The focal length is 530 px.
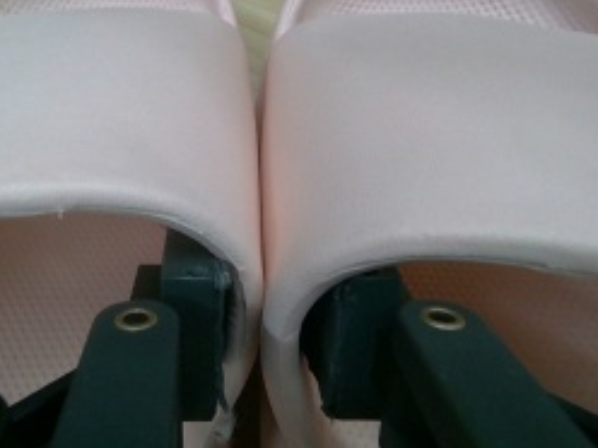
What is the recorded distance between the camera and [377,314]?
0.077m

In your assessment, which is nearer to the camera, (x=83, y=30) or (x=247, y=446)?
(x=83, y=30)

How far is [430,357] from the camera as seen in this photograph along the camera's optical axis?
6.5 centimetres

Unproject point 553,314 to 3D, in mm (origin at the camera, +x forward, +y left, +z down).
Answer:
(130, -57, 20)

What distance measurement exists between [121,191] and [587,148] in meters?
0.069

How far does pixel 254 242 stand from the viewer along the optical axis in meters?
0.085

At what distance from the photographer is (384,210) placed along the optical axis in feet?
0.254

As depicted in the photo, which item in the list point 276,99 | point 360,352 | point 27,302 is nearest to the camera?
point 360,352

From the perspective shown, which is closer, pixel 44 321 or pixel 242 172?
pixel 242 172

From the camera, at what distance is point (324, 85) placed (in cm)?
10.0

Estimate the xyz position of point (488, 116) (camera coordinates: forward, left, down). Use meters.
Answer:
(0.089, -0.030, -0.017)

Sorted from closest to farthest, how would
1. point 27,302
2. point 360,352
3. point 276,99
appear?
point 360,352
point 276,99
point 27,302

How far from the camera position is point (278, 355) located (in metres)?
0.088

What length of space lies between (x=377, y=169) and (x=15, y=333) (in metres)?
0.105

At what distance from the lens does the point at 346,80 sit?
98mm

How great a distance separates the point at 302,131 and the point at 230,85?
0.83 inches

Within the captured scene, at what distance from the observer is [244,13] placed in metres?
0.201

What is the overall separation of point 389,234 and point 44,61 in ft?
0.215

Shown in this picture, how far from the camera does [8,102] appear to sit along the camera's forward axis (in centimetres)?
7.9

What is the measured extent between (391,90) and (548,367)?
0.074m

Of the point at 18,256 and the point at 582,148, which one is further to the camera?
the point at 18,256

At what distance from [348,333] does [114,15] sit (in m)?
0.072

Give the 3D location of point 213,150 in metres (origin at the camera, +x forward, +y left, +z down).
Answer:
(0.088, 0.015, -0.013)
